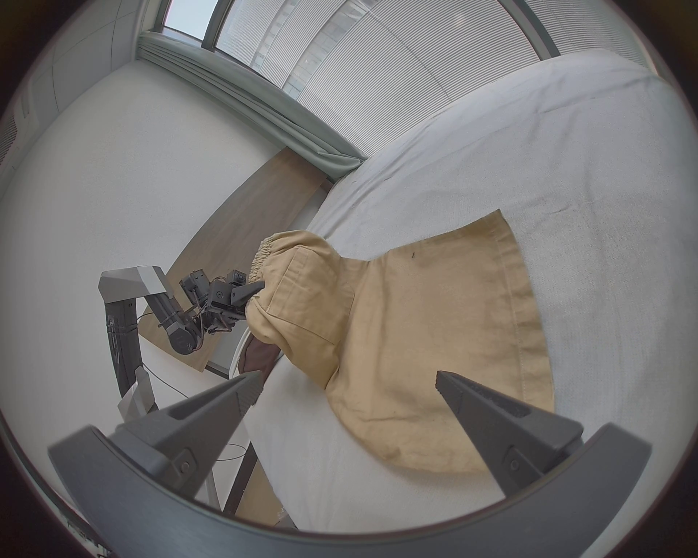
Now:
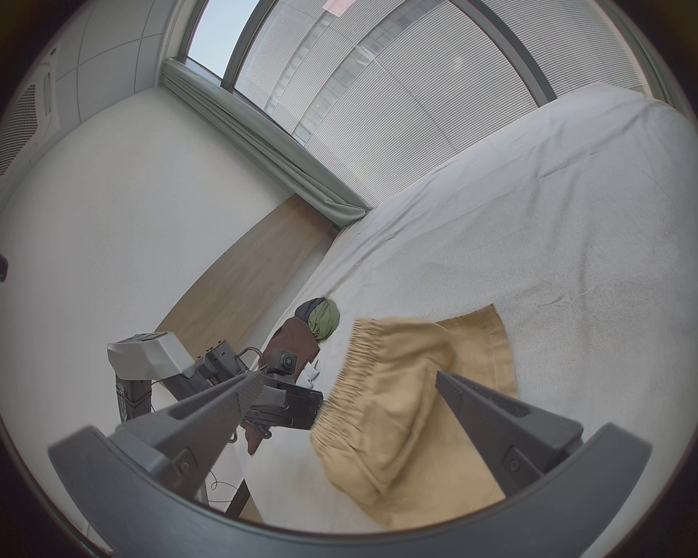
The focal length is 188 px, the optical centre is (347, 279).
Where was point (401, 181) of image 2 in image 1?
[397, 129]
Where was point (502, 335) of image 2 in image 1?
[510, 241]
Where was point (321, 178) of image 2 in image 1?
[312, 129]
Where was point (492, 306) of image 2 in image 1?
[498, 211]
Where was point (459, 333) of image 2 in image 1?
[463, 245]
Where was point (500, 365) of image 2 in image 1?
[512, 269]
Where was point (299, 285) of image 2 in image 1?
hidden
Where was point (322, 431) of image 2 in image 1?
moved
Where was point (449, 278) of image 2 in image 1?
[449, 201]
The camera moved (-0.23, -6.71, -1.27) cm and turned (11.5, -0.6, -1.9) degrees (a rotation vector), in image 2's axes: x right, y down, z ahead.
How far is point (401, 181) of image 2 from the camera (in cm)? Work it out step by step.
Same point in image 1: (397, 129)
Lens distortion: too large to triangulate
Depth ≈ 115.1 cm
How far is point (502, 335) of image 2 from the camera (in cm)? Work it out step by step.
Same point in image 1: (510, 241)
Lens distortion: too large to triangulate
Depth ≈ 17.1 cm
